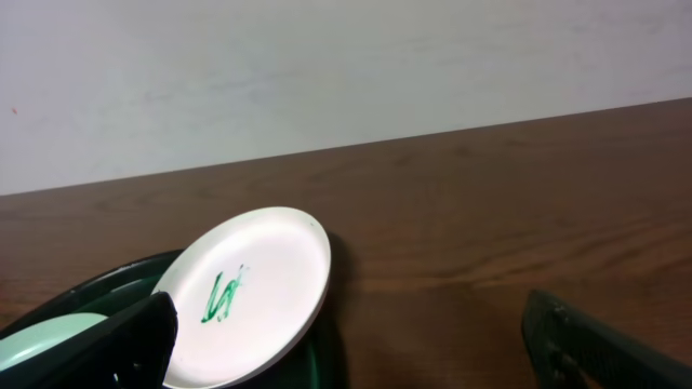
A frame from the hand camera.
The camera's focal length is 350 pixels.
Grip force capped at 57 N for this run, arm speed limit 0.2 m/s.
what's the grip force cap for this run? 57 N
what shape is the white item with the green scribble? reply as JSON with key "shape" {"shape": "rounded square"}
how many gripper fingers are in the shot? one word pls Two
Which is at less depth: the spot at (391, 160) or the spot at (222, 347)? The spot at (222, 347).
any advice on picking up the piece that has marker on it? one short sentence Grip it gently by the rim and keep off the marker so it doesn't smear.
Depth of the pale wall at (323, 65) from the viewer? 55.2 centimeters.
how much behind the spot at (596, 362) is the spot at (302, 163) 52.2 centimeters.
